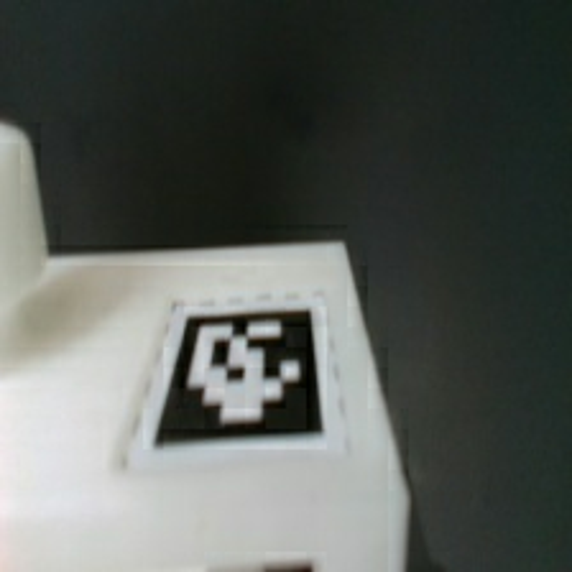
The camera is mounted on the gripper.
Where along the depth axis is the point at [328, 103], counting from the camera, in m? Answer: 0.121
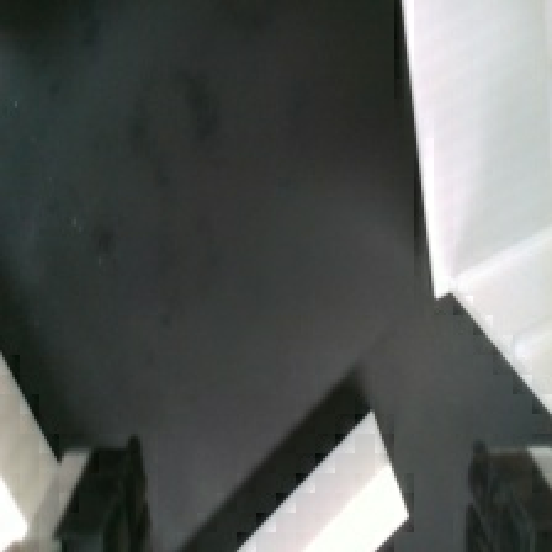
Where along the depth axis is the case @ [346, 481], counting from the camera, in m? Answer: 0.200
